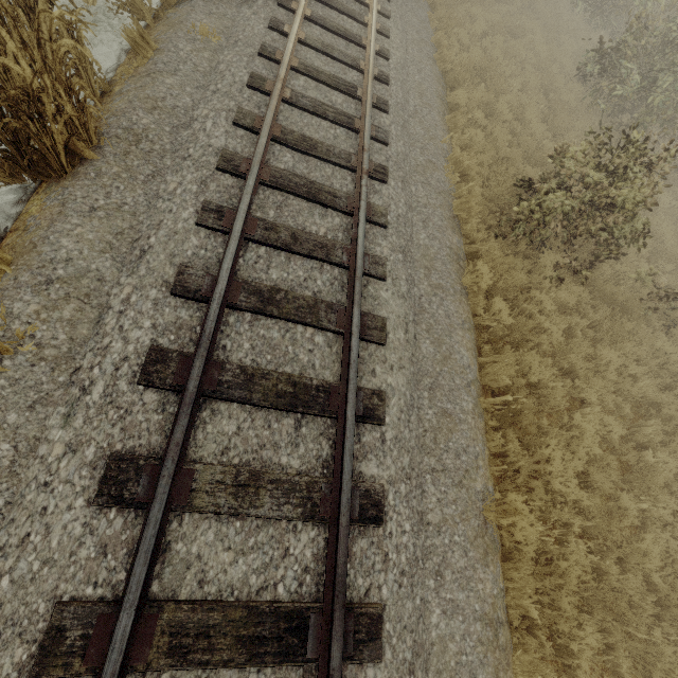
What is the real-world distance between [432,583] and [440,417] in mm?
1732

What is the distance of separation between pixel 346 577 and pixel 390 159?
6062mm

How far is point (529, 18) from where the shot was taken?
1403 centimetres

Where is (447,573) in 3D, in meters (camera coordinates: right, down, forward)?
(1.13, 2.44, 3.53)

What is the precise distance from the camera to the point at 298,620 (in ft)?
9.05

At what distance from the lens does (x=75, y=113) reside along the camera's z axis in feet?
12.2

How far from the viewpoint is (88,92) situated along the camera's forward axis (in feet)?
12.0

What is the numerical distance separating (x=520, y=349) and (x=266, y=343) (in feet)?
13.7

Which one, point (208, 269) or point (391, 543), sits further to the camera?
point (208, 269)

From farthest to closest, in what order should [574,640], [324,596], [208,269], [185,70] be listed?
[185,70]
[574,640]
[208,269]
[324,596]

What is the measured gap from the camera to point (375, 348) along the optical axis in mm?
4188

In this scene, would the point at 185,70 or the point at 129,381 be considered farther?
the point at 185,70

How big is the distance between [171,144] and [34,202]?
1778 millimetres

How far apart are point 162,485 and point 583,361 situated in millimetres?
6584

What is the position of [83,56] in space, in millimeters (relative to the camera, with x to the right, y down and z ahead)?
(-3502, -3865, 4641)

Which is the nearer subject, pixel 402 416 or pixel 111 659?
pixel 111 659

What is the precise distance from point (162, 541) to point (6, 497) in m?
1.22

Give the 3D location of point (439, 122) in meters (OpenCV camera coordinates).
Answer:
(2.21, -4.79, 7.50)

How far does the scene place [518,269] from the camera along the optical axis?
6414mm

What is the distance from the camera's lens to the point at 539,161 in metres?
9.26

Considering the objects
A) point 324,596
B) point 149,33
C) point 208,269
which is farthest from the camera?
point 149,33

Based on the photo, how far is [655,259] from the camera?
366 inches

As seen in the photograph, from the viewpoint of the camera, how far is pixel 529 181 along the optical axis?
21.8ft
